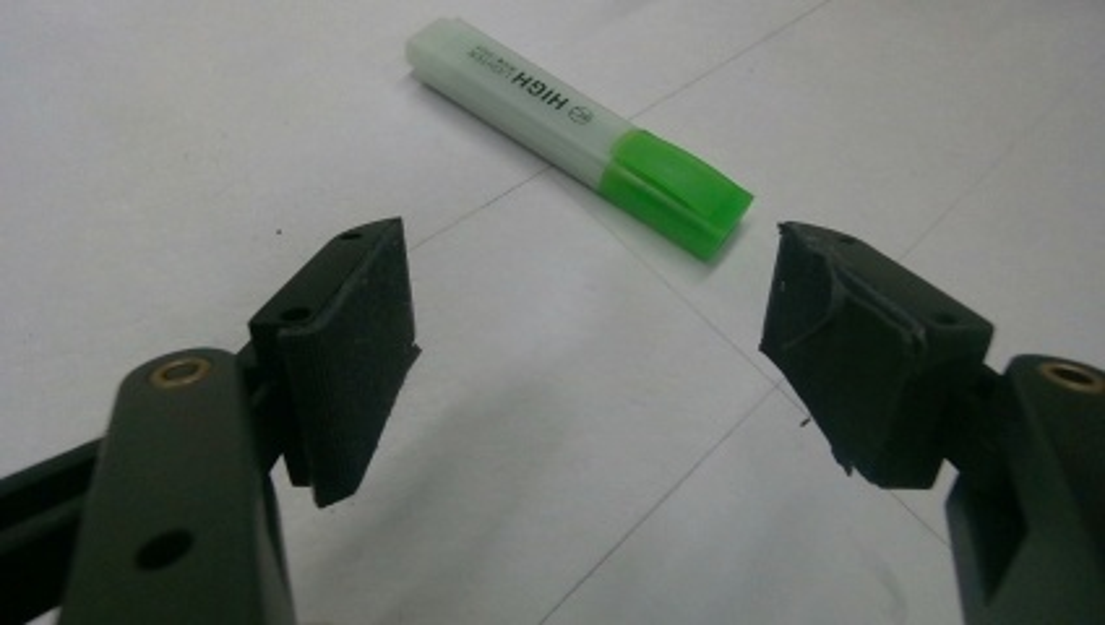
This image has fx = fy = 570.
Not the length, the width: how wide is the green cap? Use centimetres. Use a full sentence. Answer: The physical width of the green cap comes out to 2.3 centimetres.
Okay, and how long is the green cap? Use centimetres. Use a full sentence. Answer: In the real world, the longest dimension of the green cap is about 4.0 centimetres.
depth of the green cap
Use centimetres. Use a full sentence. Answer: The depth of the green cap is 15.9 centimetres.
